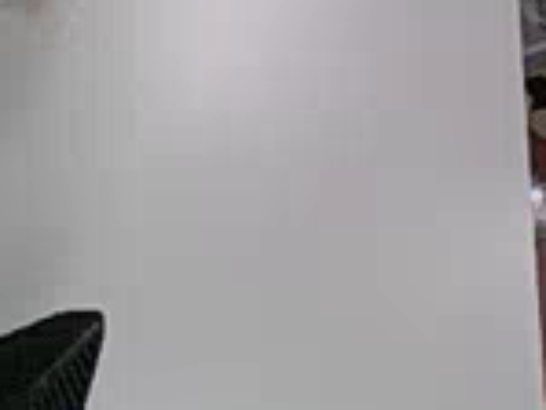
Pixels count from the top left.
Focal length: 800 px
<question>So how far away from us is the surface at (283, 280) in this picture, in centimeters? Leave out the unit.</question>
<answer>39.3</answer>
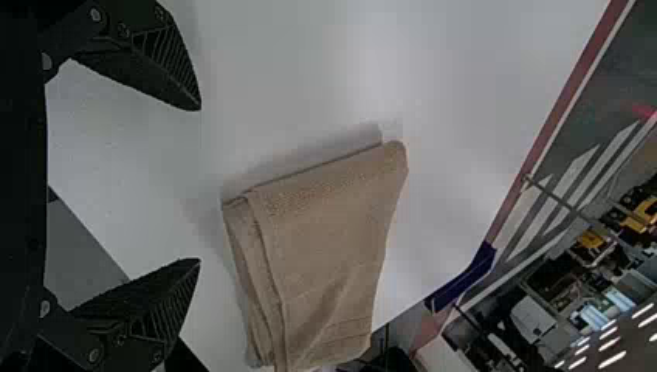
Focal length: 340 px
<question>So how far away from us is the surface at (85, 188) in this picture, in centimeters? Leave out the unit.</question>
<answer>20.6</answer>
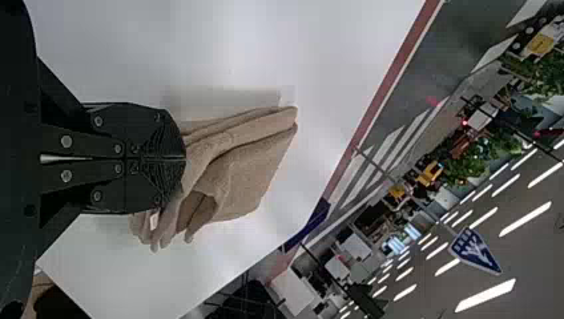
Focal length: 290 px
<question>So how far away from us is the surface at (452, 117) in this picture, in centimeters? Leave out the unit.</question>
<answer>766.1</answer>
